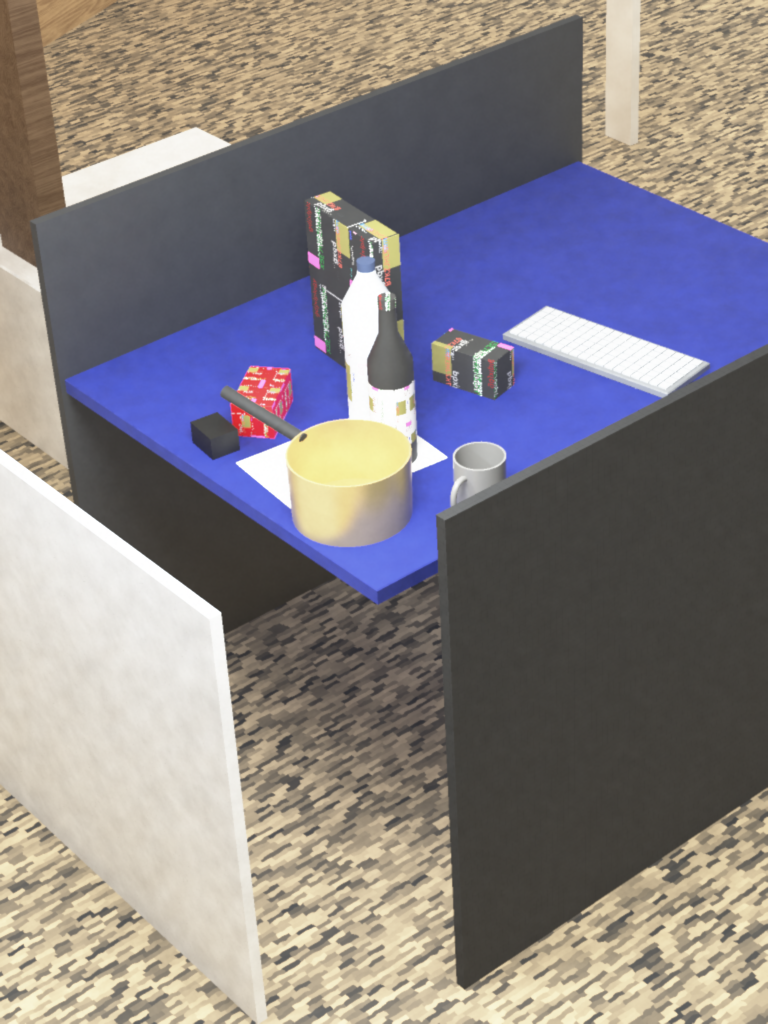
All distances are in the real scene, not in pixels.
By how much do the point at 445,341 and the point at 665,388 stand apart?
0.389 meters

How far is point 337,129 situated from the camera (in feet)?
13.351

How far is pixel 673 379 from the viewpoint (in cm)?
375.6

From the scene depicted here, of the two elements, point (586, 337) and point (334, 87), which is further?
point (334, 87)

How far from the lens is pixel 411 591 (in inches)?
178.14

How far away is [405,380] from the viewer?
3.512 metres

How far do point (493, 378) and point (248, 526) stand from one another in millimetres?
809

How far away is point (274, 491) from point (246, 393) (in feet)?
0.736

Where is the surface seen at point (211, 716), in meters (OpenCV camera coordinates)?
(-0.255, 0.302, 3.218)

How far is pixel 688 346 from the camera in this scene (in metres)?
3.881

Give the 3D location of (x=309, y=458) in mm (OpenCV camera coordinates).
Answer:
(-120, -86, 3518)

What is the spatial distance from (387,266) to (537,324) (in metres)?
0.390

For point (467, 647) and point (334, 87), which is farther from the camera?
point (334, 87)

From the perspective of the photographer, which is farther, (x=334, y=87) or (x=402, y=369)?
(x=334, y=87)

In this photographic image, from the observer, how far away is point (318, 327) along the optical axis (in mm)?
3906

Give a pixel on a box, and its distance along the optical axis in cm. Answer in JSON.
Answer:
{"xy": [265, 394], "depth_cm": 369.0}

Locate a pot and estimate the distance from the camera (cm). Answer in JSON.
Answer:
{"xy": [343, 465], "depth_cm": 355.6}

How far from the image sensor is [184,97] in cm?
672.3

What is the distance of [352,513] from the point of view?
3.377 m
